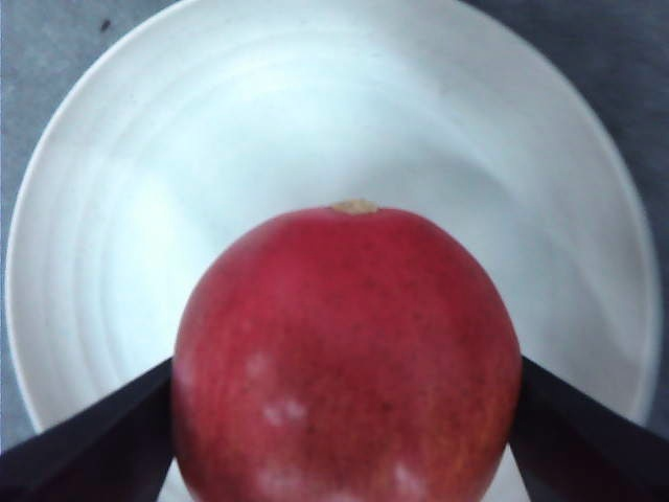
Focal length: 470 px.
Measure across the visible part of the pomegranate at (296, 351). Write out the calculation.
True span ≈ 7.1 cm
Edges: (175, 351), (518, 351)
Span in pixels = 518 - 175 = 343 px
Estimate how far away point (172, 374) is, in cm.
9.9
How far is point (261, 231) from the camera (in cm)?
10.2
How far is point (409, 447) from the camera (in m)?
0.08
